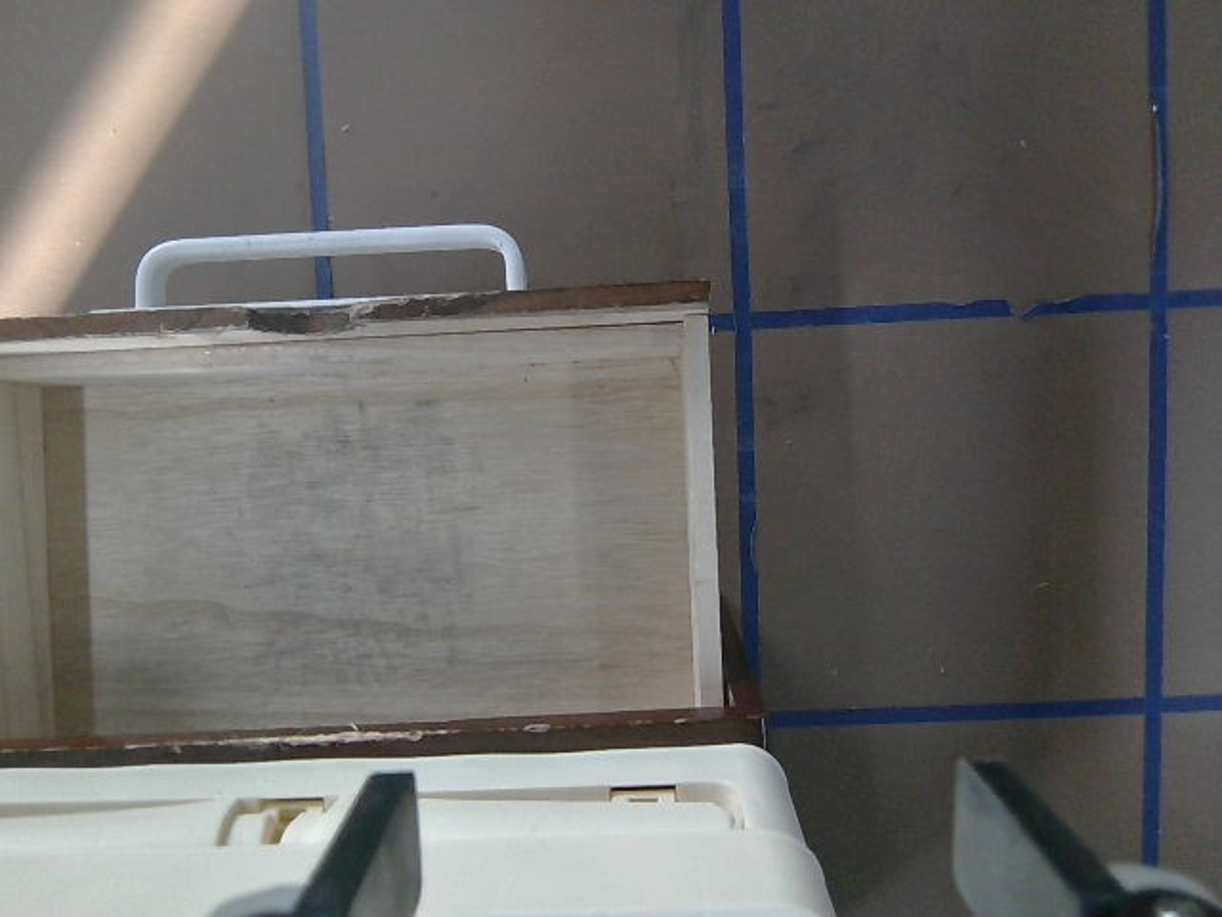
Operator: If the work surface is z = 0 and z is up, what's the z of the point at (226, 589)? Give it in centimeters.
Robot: 12.6 cm
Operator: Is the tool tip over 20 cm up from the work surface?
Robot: yes
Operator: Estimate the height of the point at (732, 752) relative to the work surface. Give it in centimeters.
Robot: 21.9 cm
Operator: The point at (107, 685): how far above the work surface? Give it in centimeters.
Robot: 12.9 cm
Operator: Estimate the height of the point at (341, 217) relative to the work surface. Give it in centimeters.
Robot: 0.0 cm
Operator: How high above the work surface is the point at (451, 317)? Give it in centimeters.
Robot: 17.8 cm
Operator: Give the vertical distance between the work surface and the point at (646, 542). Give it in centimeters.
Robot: 12.1 cm
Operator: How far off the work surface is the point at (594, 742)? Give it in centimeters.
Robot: 21.2 cm
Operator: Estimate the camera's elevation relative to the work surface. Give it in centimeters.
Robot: 52.3 cm
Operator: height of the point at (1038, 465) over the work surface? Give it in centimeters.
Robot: 0.0 cm
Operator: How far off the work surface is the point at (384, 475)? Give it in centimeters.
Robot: 12.0 cm
